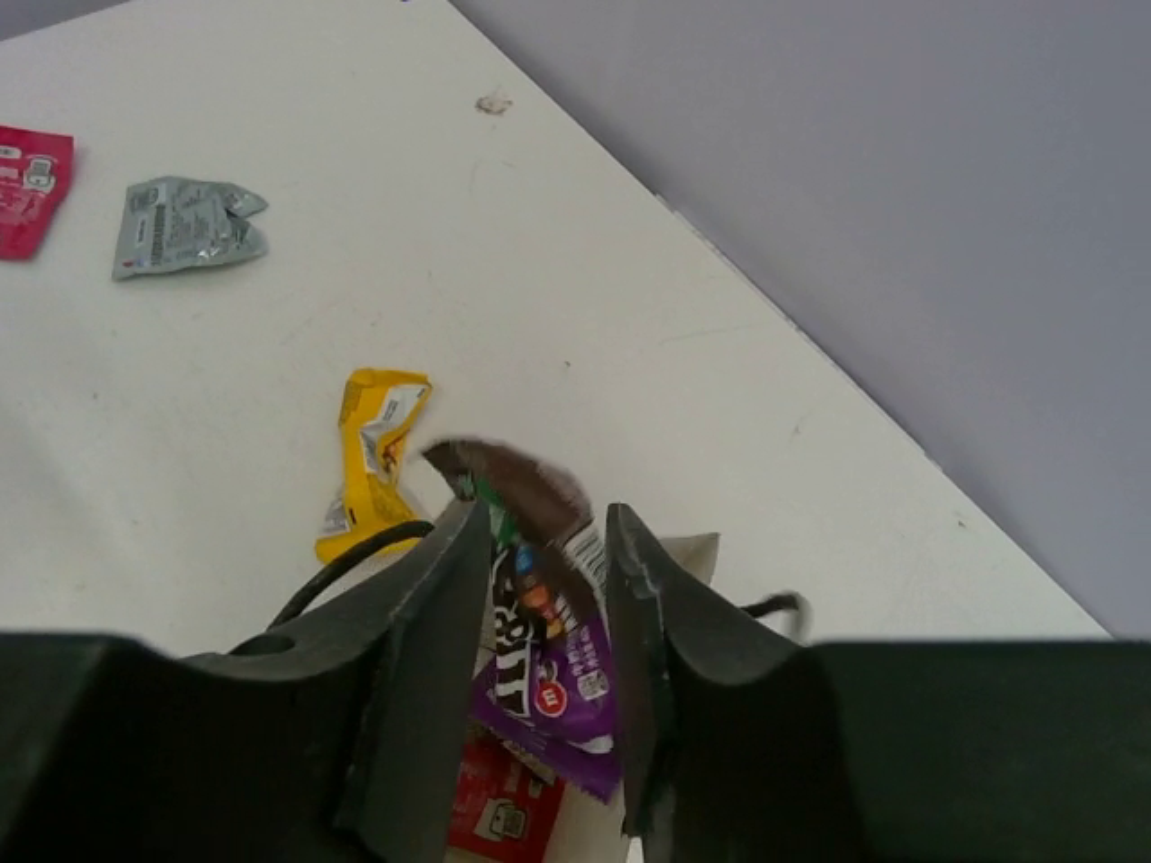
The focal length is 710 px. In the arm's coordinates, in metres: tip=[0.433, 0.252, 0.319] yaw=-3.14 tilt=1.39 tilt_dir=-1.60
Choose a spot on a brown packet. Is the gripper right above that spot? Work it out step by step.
Brown packet: pixel (513, 506)
Where the gripper would land: (515, 616)
Offset right in the picture: about -0.003 m
Offset up in the picture: about 0.035 m
Picture right, in the arm's axes = (cos(yaw), sin(yaw)) = (cos(-3.14), sin(-3.14)) = (-1.000, -0.002)
Picture up, in the arm's axes = (-sin(yaw), cos(yaw)) = (0.002, -1.000)
Move = offset right * picture right + offset up * picture up = -0.003 * (-1.000, -0.002) + 0.035 * (0.002, -1.000) = (0.003, -0.035) m
Goal = tip + move = (0.433, 0.252) + (0.003, -0.035) = (0.436, 0.217) m
Distance to move = sqrt(0.003^2 + (-0.035)^2) = 0.035 m
Lined up (within 0.02 m)? 0.035 >= 0.02, so no
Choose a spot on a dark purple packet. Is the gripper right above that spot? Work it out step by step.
Dark purple packet: pixel (567, 702)
Where the gripper would land: (515, 616)
Offset right in the picture: about 0.017 m
Offset up in the picture: about -0.024 m
Picture right, in the arm's axes = (cos(yaw), sin(yaw)) = (cos(-3.14), sin(-3.14)) = (-1.000, -0.002)
Picture up, in the arm's axes = (-sin(yaw), cos(yaw)) = (0.002, -1.000)
Move = offset right * picture right + offset up * picture up = 0.017 * (-1.000, -0.002) + (-0.024) * (0.002, -1.000) = (-0.017, 0.024) m
Goal = tip + move = (0.433, 0.252) + (-0.017, 0.024) = (0.416, 0.276) m
Distance to move = sqrt((-0.017)^2 + 0.024^2) = 0.029 m
Lined up (within 0.02 m)? 0.029 >= 0.02, so no
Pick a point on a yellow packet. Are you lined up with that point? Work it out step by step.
Yellow packet: pixel (373, 459)
Where the gripper would land: (515, 616)
Offset right in the picture: about -0.078 m
Offset up in the picture: about 0.136 m
Picture right, in the arm's axes = (cos(yaw), sin(yaw)) = (cos(-3.14), sin(-3.14)) = (-1.000, -0.002)
Picture up, in the arm's axes = (-sin(yaw), cos(yaw)) = (0.002, -1.000)
Move = offset right * picture right + offset up * picture up = -0.078 * (-1.000, -0.002) + 0.136 * (0.002, -1.000) = (0.078, -0.136) m
Goal = tip + move = (0.433, 0.252) + (0.078, -0.136) = (0.511, 0.116) m
Distance to move = sqrt(0.078^2 + (-0.136)^2) = 0.157 m
Lined up (within 0.02 m)? 0.157 >= 0.02, so no
